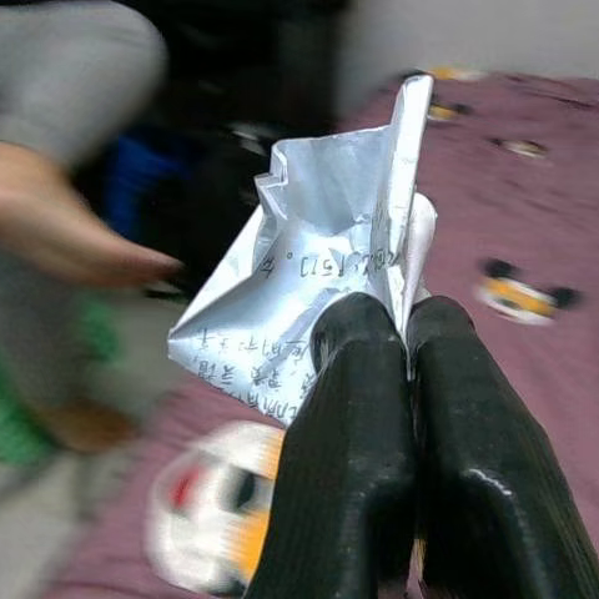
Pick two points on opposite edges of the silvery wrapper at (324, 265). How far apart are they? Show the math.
Physical span ≈ 8.2 cm
Edge pixels: (248, 403), (430, 76)
Span in the image = sqrt((430 - 248)^2 + (403 - 76)^2) = 374 px
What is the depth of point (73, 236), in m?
0.570
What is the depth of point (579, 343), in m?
0.577
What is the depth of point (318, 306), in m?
0.126
